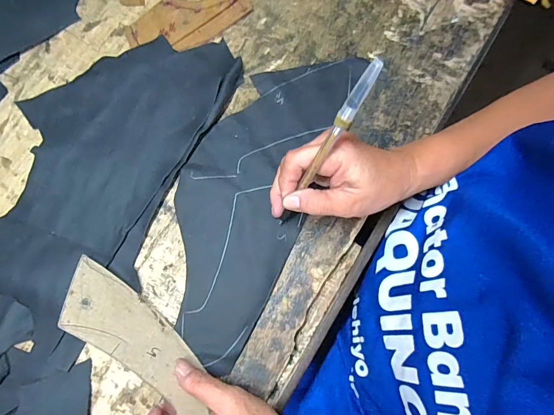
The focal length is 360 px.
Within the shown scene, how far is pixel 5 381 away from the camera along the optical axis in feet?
0.95

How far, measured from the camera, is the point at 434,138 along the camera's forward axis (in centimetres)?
31.3

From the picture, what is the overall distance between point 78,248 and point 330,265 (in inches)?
9.07

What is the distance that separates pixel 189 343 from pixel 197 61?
27.4 centimetres

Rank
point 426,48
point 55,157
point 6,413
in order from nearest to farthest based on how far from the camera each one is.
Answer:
1. point 6,413
2. point 55,157
3. point 426,48

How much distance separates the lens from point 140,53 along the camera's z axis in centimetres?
36.7

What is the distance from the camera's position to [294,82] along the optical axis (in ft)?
1.19

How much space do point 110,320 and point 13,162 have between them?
20.3 centimetres

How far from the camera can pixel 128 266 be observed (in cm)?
31.9

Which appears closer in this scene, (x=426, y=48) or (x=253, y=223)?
(x=253, y=223)

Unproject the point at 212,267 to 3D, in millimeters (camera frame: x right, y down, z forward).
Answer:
(-59, 54, 319)

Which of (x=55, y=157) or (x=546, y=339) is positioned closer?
(x=546, y=339)

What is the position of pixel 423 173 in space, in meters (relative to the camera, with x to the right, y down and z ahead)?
(0.117, -0.028, 0.294)

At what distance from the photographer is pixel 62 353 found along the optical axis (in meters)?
0.30

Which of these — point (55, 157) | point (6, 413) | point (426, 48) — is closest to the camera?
point (6, 413)

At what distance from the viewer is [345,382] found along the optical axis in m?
0.36

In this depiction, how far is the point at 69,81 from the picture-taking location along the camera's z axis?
36.9 centimetres

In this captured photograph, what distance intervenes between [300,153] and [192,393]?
202 millimetres

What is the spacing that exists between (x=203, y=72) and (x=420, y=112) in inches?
8.60

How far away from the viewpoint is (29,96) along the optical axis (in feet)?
1.19

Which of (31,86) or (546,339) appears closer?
(546,339)

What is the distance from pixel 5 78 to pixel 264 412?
417 mm

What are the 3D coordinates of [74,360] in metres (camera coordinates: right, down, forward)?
(-0.176, 0.134, 0.301)
